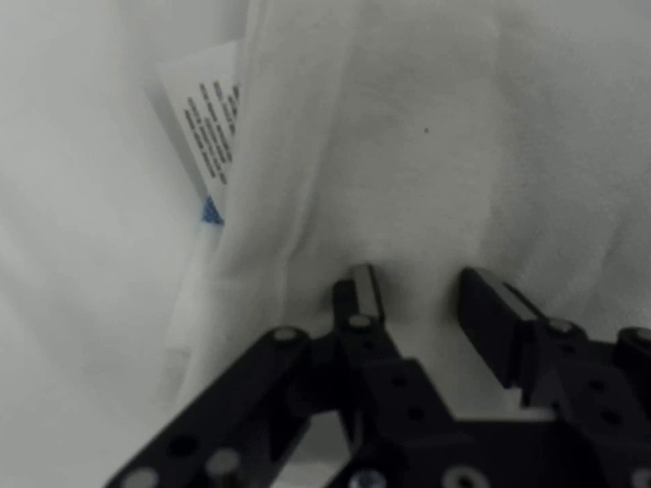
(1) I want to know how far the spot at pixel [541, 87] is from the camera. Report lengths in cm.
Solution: That's 14.9 cm.
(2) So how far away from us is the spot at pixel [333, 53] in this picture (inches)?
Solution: It's roughly 5.9 in from the lens.
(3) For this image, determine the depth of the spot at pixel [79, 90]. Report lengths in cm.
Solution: Close to 16.3 cm.
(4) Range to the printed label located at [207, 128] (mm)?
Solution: Maybe 164 mm.
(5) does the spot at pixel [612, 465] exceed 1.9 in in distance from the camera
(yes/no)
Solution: yes
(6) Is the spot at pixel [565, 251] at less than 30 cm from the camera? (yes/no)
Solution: yes
